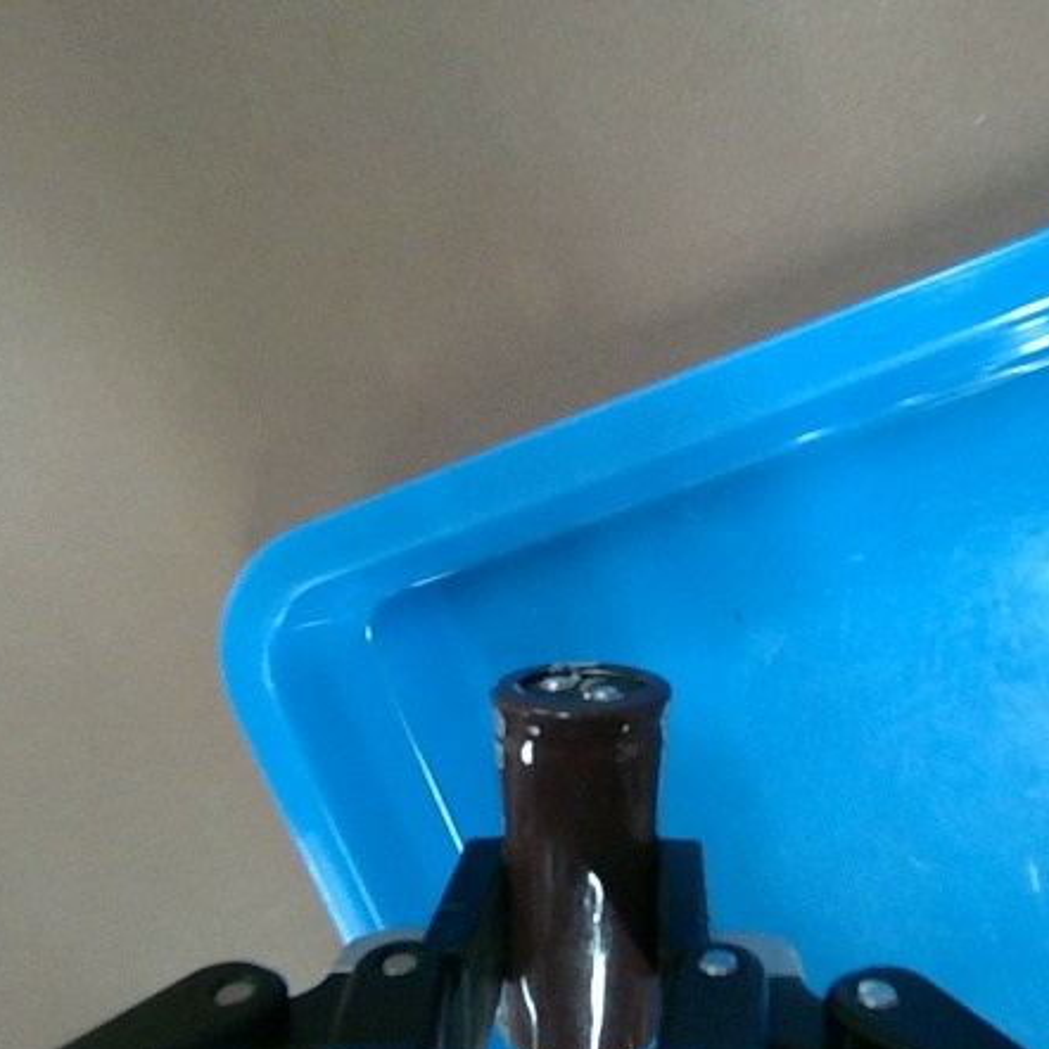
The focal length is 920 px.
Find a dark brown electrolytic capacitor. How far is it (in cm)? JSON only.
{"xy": [580, 725], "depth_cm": 13.9}
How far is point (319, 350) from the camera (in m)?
0.226
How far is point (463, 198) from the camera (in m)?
0.209
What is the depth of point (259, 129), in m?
0.215
